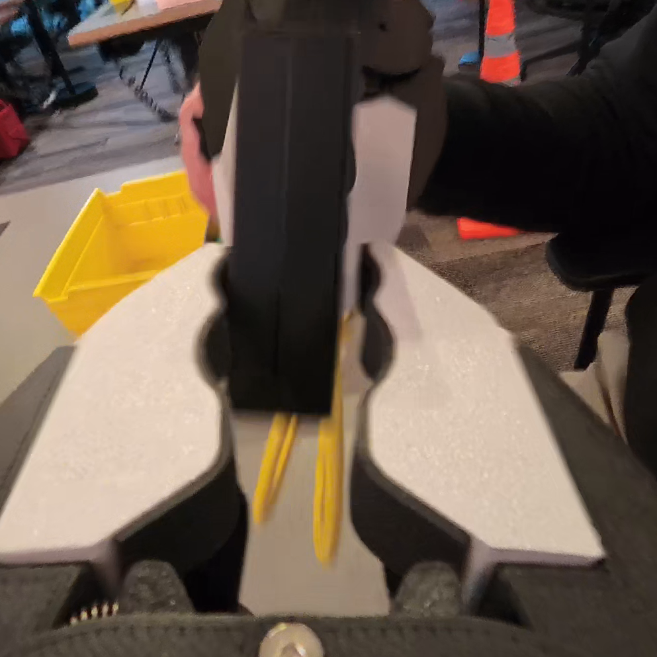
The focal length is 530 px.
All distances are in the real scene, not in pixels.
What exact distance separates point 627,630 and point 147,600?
5.0cm

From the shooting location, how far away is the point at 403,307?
0.102 metres

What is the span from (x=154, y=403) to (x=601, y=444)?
6.5 cm

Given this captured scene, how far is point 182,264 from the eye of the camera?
0.112 m

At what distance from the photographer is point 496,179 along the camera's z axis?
0.373m

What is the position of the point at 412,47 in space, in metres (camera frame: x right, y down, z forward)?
(0.032, -0.107, 0.197)

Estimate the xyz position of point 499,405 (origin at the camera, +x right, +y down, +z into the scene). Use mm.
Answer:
(26, 11, 84)

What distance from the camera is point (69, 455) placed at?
7.2 cm

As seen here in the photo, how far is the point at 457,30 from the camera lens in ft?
11.469

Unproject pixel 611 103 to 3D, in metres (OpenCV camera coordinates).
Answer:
(0.207, -0.167, 0.393)

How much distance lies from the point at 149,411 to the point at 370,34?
0.561 ft

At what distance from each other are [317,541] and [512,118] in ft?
0.994

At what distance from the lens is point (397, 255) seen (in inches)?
4.62

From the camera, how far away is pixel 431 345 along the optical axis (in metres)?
0.094

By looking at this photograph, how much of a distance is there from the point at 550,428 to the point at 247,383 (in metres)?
0.060

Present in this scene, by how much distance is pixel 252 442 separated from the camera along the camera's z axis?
0.441 m

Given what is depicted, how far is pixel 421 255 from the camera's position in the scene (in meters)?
1.752
